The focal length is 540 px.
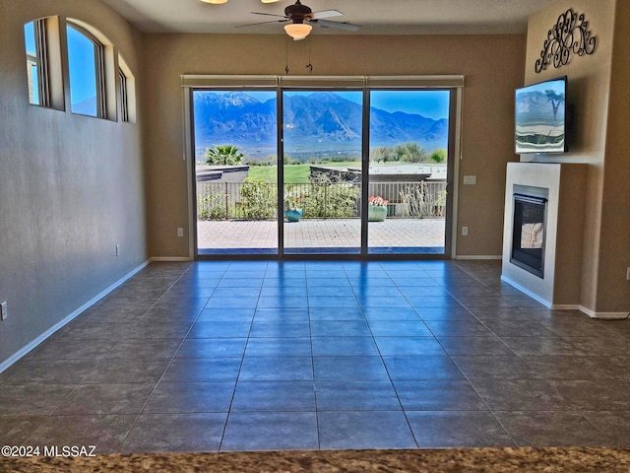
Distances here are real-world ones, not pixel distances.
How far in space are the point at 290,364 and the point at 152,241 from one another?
13.6ft

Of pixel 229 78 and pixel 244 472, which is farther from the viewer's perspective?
pixel 229 78

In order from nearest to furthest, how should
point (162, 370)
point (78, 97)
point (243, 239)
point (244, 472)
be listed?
point (244, 472), point (162, 370), point (78, 97), point (243, 239)

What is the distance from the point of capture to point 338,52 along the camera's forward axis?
6734mm

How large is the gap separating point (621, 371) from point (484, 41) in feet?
15.6

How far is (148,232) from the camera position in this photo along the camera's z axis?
23.0 ft

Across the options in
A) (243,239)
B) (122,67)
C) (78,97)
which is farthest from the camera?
(243,239)

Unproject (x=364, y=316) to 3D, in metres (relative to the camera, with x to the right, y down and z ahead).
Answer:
(0.42, 0.68, 4.56)

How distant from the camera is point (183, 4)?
5422 millimetres

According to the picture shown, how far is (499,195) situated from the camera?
7.10 m

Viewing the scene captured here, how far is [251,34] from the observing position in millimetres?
6645

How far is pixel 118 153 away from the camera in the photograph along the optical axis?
5.85 meters

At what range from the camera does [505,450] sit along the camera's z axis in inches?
33.6

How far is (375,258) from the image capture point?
7.20 m

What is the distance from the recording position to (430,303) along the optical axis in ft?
16.5

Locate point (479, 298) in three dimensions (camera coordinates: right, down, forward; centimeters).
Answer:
(160, 60, 521)

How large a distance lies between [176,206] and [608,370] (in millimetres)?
5297

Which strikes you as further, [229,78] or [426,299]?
[229,78]

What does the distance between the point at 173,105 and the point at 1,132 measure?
3.51 m

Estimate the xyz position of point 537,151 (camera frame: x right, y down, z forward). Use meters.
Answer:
(2.17, -0.83, 5.22)

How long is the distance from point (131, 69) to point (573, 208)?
497cm

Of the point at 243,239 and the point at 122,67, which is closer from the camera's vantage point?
the point at 122,67

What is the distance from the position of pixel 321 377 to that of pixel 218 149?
4453 millimetres
